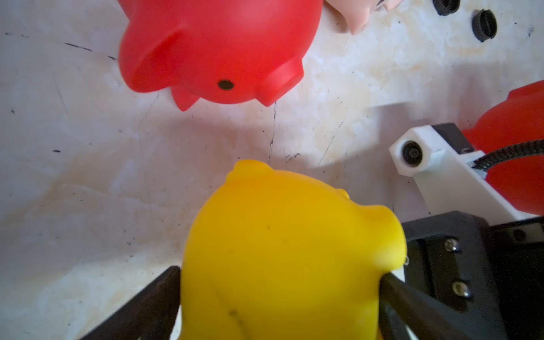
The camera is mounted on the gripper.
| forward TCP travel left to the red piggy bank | 29 mm |
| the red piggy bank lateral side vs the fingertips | Left |
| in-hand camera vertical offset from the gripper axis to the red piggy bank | Up 93 mm |
